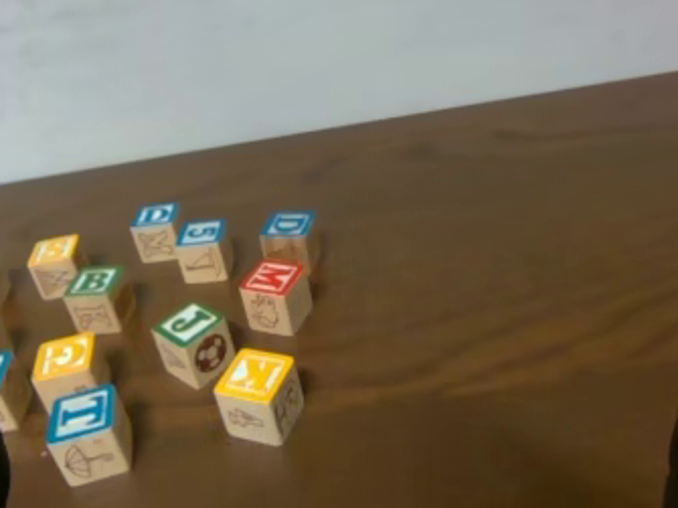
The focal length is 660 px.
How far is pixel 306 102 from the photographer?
1.976ft

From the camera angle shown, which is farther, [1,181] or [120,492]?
[1,181]

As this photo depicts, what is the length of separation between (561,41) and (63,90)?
1.484ft

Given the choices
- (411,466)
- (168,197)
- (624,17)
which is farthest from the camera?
(624,17)

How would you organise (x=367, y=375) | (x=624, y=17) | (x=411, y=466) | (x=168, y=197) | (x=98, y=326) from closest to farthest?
(x=411, y=466) < (x=367, y=375) < (x=98, y=326) < (x=168, y=197) < (x=624, y=17)

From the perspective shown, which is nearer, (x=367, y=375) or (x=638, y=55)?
(x=367, y=375)

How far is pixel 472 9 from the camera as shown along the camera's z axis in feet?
1.86

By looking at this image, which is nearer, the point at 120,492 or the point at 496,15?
the point at 120,492

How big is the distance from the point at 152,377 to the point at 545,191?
0.29 metres

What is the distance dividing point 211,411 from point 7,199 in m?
0.37

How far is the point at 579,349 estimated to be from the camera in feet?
1.11

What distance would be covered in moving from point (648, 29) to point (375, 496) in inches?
20.09

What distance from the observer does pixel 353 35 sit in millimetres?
572

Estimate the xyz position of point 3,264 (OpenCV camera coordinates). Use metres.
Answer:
(-0.255, 0.008, 0.492)

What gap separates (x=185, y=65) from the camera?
0.57 metres

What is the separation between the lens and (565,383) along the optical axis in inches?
12.57

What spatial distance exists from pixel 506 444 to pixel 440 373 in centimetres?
5.3

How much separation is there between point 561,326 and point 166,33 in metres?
0.41

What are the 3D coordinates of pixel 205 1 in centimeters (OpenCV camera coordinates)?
(-11.4, -21.5, 54.6)

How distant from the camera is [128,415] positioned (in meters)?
0.34

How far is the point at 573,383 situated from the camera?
319 mm

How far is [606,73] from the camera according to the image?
2.008ft

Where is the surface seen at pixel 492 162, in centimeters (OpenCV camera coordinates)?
(12.0, -7.2, 51.5)
